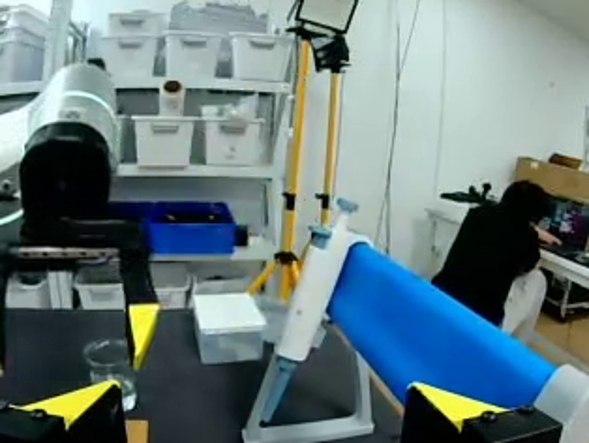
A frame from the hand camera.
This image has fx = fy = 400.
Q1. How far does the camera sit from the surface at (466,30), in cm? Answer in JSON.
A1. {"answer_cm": 264.6}

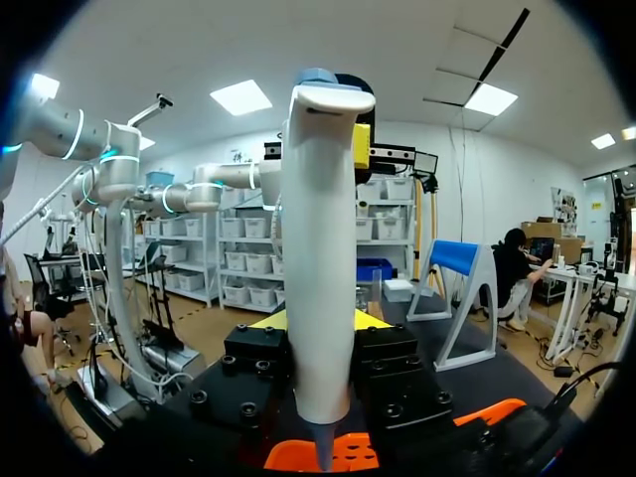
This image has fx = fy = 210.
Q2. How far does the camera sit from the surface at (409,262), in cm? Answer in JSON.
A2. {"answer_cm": 245.7}

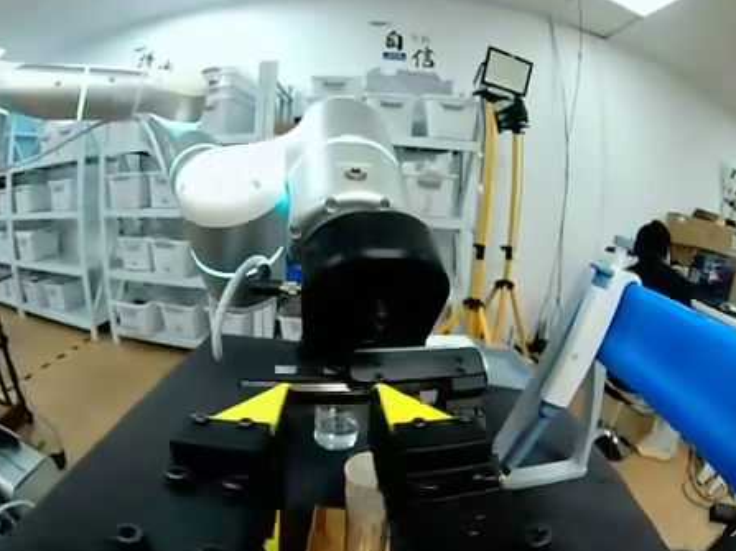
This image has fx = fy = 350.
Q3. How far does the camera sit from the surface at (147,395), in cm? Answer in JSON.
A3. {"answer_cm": 45.3}

